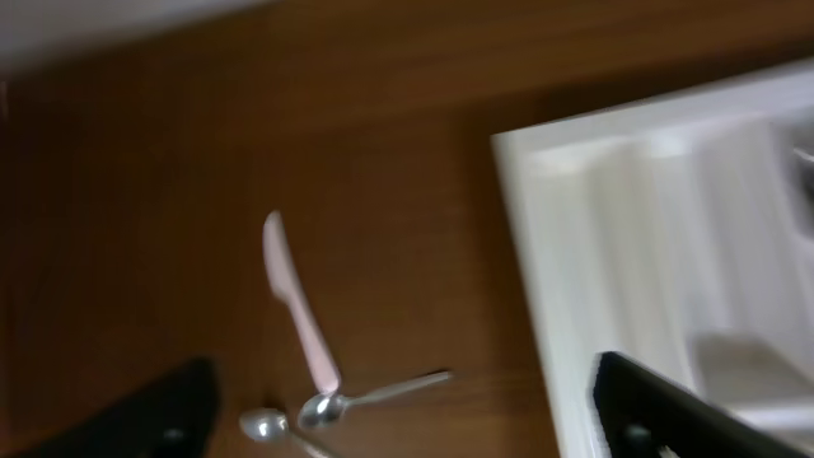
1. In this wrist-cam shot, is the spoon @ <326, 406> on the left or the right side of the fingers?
Left.
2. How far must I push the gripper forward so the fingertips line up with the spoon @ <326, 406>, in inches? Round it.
8 inches.
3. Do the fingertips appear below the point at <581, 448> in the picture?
No.
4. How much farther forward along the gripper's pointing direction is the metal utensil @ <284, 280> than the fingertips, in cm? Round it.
26 centimetres.
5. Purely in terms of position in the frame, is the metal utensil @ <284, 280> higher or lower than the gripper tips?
Higher.
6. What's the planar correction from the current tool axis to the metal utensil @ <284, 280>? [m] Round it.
Left by 0.12 metres and down by 0.14 metres.
